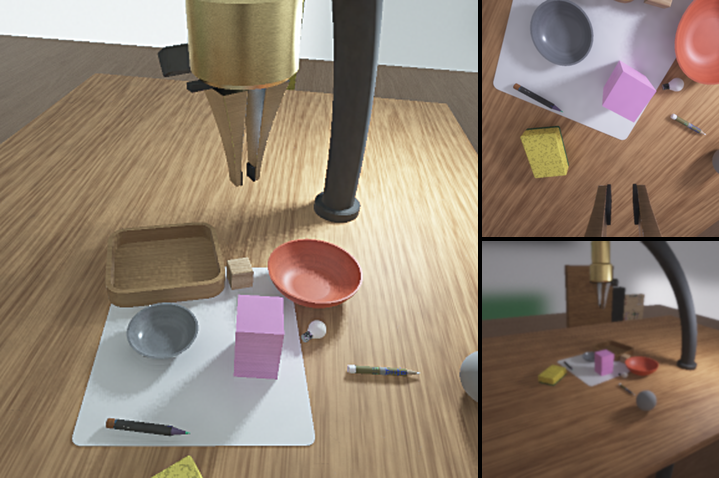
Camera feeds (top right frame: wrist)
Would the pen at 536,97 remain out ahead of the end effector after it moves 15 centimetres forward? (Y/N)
Y
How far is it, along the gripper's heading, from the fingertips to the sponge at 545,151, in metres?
0.234 metres
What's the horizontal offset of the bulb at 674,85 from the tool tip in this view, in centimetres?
right: 9.8 centimetres
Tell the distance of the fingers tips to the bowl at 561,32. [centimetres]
28.9 centimetres
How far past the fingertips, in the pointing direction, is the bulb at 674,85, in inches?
10.1 inches
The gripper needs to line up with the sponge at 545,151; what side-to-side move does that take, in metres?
left: 0.146 metres
